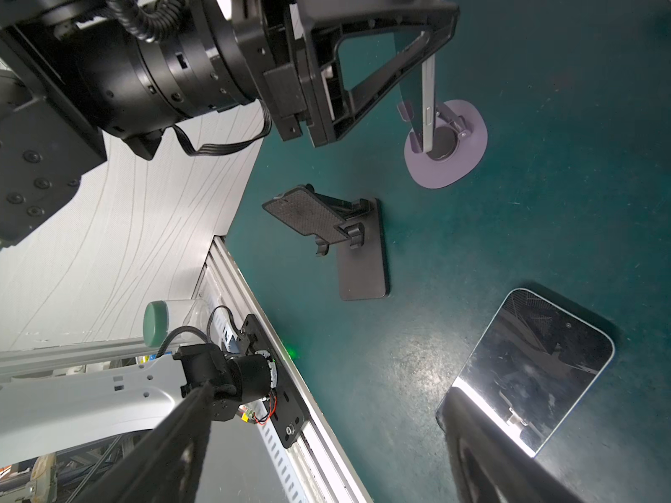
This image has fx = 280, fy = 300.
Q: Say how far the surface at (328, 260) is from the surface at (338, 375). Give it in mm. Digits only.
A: 141
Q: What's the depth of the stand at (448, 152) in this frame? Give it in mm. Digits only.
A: 288
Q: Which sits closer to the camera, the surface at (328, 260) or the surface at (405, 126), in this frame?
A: surface at (405, 126)
